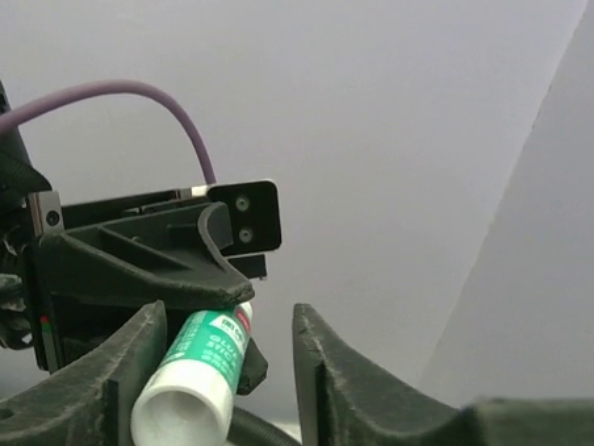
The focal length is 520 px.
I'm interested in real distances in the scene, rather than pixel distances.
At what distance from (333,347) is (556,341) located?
64.9cm

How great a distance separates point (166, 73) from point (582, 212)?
526mm

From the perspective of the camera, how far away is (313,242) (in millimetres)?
725

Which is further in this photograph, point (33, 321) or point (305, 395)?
point (33, 321)

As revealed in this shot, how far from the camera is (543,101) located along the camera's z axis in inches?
29.00

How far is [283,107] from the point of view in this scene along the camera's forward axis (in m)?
0.641

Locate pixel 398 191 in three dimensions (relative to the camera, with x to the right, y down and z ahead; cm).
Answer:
(13.9, -4.3, 73.0)

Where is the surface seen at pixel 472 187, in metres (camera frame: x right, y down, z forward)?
(0.249, -0.050, 0.761)

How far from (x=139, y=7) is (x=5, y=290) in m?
0.424

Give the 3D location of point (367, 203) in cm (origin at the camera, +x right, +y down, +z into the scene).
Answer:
(9.6, -2.7, 72.4)

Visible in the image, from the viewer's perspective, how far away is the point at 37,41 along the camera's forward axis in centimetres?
53.9

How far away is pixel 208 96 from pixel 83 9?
16.1 cm

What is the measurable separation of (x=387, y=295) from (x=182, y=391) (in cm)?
71.8

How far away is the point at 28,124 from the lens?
1.858 ft

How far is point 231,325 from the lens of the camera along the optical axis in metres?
0.137

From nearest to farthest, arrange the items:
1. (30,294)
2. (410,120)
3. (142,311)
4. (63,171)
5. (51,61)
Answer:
(142,311) → (30,294) → (51,61) → (63,171) → (410,120)

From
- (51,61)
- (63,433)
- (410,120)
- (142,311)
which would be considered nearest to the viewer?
(63,433)

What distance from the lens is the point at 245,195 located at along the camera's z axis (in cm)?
28.8

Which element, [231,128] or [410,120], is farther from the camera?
[410,120]

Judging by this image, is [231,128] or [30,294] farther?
[231,128]

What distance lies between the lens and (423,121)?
70.0 cm

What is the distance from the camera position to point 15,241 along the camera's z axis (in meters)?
0.229

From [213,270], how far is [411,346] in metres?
0.740
